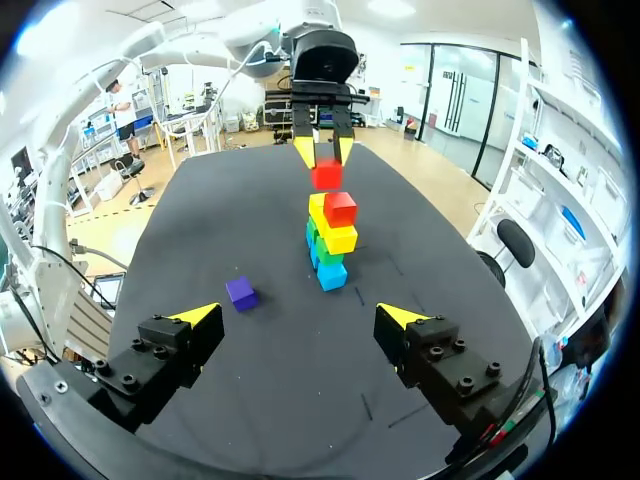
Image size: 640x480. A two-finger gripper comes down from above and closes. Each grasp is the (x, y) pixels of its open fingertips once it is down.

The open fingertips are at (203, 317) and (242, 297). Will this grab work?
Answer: No

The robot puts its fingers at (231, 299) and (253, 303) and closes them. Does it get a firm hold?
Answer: No

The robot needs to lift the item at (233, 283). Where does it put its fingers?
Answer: [[225, 304], [260, 290]]

